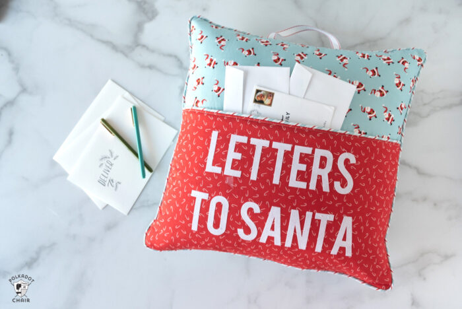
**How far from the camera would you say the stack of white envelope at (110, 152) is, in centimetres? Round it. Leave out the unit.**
80

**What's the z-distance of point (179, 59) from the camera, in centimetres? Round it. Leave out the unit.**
83

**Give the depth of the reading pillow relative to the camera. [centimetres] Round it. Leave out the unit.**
63

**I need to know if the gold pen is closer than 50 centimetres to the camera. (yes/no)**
No.

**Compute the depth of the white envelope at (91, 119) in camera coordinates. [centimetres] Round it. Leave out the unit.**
81

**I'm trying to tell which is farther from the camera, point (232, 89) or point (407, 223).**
point (407, 223)

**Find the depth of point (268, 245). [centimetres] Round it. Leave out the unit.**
64

